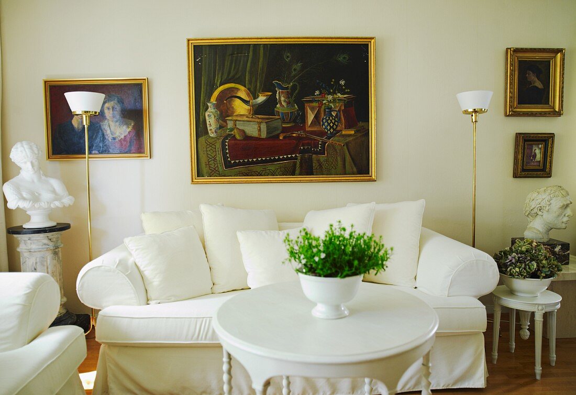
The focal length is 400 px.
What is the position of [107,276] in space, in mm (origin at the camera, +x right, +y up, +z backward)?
(-994, -434, -2197)

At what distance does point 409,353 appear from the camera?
131 cm

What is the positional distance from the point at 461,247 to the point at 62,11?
341cm

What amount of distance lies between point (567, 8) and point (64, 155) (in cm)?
424

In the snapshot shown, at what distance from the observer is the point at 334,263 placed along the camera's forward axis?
4.75 feet

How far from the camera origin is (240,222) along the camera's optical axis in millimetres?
2758

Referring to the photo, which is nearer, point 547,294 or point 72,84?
point 547,294

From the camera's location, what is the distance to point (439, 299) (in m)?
2.27

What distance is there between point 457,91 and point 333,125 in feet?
3.47

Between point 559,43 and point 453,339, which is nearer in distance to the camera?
point 453,339

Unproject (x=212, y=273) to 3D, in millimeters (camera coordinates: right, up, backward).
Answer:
(-503, -503, -2648)

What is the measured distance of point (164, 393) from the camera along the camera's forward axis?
2.19m

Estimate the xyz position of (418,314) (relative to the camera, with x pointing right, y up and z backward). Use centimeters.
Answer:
(51, -46, -155)

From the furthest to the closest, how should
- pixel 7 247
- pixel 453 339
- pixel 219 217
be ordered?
1. pixel 7 247
2. pixel 219 217
3. pixel 453 339

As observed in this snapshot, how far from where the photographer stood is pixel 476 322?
2.20 m

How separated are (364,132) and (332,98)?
14.8 inches

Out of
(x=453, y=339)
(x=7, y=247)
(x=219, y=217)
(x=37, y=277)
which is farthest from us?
(x=7, y=247)

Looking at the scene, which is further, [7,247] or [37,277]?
[7,247]

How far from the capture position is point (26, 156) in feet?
9.05

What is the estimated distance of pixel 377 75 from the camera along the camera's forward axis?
3219mm

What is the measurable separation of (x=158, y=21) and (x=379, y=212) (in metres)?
2.27

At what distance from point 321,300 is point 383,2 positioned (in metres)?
2.66

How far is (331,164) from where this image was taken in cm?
322
